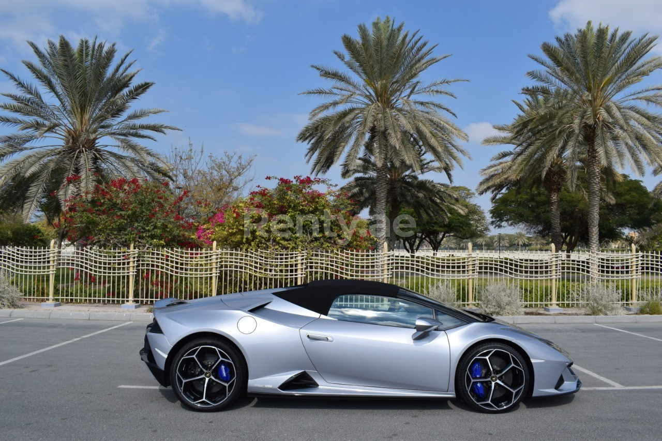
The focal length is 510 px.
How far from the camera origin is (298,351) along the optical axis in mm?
4629

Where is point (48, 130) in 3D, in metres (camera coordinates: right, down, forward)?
(-10.52, -3.37, 18.88)

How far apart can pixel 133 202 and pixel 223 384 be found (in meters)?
10.6

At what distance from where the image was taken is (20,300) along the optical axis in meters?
12.9

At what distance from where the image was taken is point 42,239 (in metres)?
47.2

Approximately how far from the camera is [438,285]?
42.0 feet

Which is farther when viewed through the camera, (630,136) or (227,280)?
(630,136)

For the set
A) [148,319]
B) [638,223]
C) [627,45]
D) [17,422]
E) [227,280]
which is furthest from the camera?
[638,223]

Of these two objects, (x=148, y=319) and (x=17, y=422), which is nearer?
(x=17, y=422)

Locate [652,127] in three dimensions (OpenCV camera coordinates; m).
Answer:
(10.97, -3.18, 17.30)

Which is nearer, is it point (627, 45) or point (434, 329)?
point (434, 329)

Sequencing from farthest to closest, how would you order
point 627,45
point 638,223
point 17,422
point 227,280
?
point 638,223 > point 627,45 > point 227,280 > point 17,422

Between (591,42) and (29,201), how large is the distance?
20372 mm

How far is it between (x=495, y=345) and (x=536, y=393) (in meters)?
0.57

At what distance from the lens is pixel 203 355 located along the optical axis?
15.6 ft

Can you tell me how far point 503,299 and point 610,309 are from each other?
8.33ft

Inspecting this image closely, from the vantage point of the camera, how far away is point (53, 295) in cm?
1304

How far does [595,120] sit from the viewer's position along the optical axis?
1811 centimetres

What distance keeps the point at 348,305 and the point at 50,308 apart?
412 inches

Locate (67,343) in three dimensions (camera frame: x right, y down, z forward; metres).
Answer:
(-4.34, 2.02, 8.35)

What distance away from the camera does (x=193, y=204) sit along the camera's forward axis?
94.1ft

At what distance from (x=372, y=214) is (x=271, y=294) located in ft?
99.3

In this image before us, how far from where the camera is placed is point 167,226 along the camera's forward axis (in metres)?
14.3
